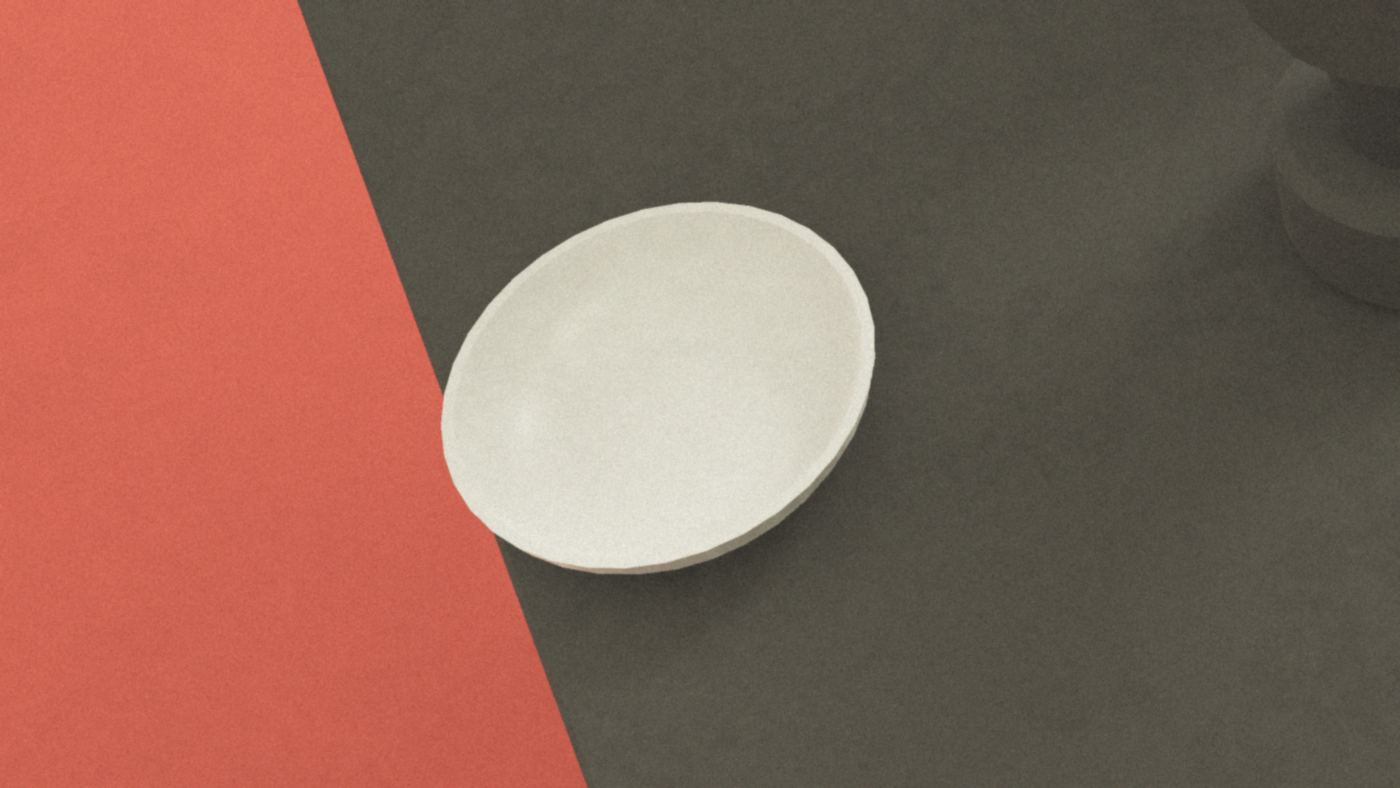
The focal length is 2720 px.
How far is it from the point at (595, 347) over to the bowl seen at (659, 388)? Give it in mm. -> About 22 mm, straight-line.
How far is it from the point at (748, 350) over to the point at (1387, 219)? Give it in mm. -> About 162 mm, straight-line.
How far is it from the point at (769, 449) over to the point at (786, 402)? Give it in mm. -> About 14 mm, straight-line.
How far is it from the point at (305, 363) over to the point at (766, 276)? Give it in mm. -> About 1136 mm, straight-line.
How far is the bowl seen at (659, 388) from me, looking through this camera? Give it in mm. -> I'd estimate 685 mm.
The point at (748, 350) closer than the point at (305, 363)? -> yes
What's the z-distance of the point at (766, 276) from the camera? Give it in mm. -> It's about 685 mm away.
What's the range from the camera to the point at (1387, 219)? Give it in mm. -> That's 616 mm.
